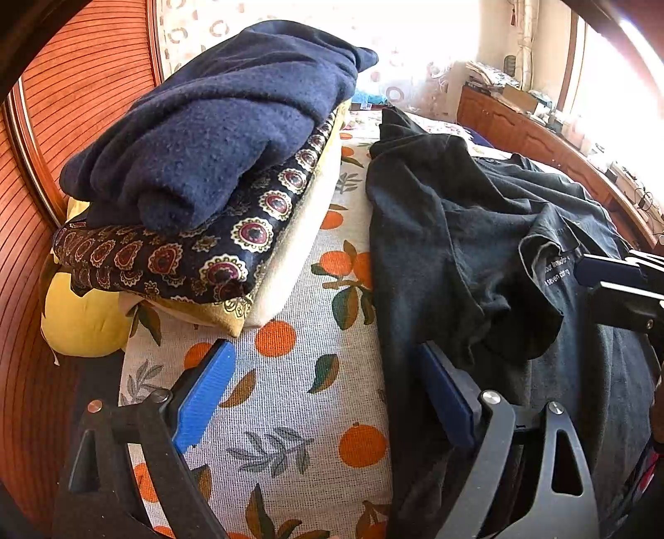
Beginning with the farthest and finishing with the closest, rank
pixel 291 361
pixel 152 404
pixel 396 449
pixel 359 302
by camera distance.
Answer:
pixel 359 302 → pixel 291 361 → pixel 396 449 → pixel 152 404

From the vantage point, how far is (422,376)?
0.331 ft

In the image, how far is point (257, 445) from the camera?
0.09 metres

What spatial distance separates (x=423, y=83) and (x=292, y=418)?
2.17 meters

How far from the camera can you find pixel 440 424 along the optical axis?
91mm

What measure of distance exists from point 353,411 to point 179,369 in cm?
8.8

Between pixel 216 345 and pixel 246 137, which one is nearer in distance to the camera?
pixel 246 137

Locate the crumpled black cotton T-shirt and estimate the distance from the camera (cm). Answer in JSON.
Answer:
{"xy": [477, 249], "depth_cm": 14.5}

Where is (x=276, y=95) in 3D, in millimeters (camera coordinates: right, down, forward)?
(-18, -64, 72)

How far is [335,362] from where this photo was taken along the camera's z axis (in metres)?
0.12

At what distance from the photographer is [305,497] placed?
7.8 centimetres

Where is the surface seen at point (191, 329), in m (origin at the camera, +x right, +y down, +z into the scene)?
(-0.072, 0.027, 0.124)

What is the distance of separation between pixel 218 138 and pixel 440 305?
0.12 metres

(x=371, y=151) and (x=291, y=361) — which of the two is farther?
(x=371, y=151)

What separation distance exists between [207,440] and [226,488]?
0.081 feet

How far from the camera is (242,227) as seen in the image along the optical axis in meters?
0.08

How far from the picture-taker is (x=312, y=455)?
0.09 m

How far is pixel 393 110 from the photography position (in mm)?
226
